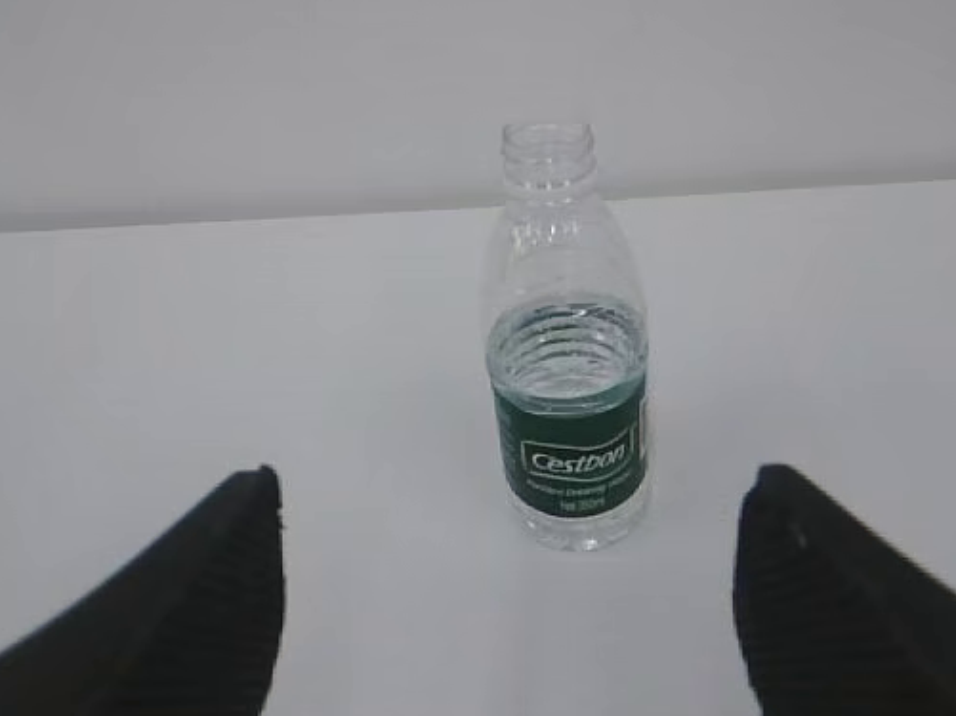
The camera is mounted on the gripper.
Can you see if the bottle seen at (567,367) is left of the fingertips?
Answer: Nope.
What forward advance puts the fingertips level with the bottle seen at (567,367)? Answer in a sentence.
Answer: The fingertips would come level with the bottle seen at (567,367) after a forward move of 0.189 m.
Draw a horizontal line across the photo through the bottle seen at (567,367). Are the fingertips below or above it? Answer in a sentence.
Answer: The fingertips appear below the bottle seen at (567,367) in the photo.
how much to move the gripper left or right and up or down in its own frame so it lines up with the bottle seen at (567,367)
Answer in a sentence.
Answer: In the end effector's frame, pointing the fingers straight at the bottle seen at (567,367) calls for a shift of 0.027 m to the right and 0.083 m down.
